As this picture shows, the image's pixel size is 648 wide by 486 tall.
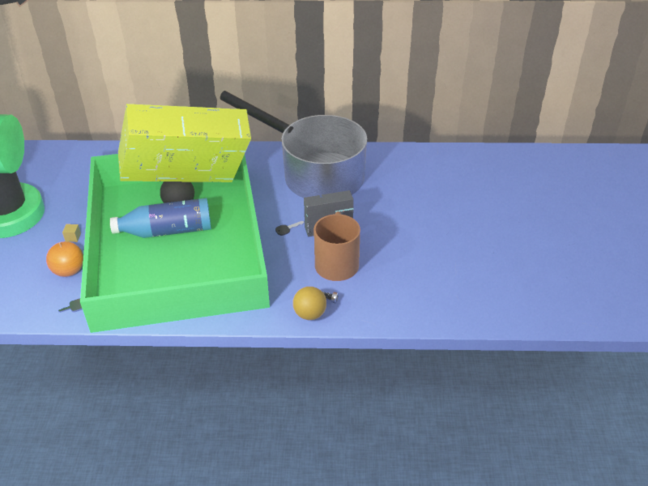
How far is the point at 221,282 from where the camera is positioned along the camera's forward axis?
1229 mm

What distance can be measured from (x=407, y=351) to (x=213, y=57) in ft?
3.785

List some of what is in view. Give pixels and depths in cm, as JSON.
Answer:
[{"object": "key", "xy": [286, 228], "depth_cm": 143.4}, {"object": "cube", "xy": [71, 232], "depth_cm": 140.1}]

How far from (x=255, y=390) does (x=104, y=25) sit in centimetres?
116.0

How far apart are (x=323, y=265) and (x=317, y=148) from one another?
376 mm

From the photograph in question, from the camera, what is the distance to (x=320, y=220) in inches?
52.05

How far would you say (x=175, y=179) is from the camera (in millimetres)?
1430

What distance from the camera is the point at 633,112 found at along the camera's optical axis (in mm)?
1823

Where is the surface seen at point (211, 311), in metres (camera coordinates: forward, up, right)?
(1.268, -0.115, -0.189)

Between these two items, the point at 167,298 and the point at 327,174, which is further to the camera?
the point at 327,174

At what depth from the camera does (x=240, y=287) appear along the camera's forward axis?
124.4 centimetres

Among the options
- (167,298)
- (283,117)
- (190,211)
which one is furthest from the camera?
(283,117)

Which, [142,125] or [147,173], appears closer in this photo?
[142,125]

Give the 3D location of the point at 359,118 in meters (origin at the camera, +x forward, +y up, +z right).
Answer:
(1.853, 0.306, 0.087)

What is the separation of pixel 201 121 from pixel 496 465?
1.348m

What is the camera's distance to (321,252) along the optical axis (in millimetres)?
1302

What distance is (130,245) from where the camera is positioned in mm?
1403

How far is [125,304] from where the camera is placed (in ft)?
4.008
